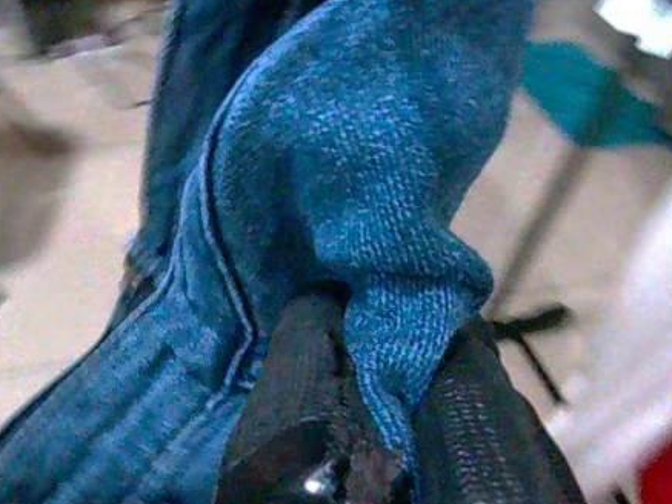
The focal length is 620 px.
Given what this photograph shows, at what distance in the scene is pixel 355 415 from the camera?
0.201 feet

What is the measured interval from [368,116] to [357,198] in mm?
11

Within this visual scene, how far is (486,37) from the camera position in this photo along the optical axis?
0.085 m

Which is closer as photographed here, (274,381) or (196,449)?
(274,381)

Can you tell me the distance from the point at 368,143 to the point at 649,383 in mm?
666

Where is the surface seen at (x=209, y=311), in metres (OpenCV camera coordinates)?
(-0.022, 0.010, 0.106)

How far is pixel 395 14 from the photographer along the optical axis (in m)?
0.078

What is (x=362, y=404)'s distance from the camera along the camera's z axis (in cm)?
6.3

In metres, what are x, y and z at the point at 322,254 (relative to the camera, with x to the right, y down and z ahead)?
(-0.002, 0.000, 0.082)

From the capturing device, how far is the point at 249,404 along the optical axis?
0.065 meters

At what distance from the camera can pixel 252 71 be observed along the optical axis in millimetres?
82

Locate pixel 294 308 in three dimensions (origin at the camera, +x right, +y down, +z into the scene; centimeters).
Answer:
(-0.5, 0.7, 7.8)

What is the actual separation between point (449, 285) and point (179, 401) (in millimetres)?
63

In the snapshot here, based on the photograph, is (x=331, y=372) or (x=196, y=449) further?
(x=196, y=449)

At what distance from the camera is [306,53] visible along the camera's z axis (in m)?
0.079

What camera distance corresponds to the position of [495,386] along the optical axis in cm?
6.5

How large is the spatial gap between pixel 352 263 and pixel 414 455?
0.025 m

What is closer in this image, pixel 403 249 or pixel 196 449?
pixel 403 249

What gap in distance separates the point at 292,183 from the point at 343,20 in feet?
0.071

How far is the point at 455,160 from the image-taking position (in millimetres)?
82
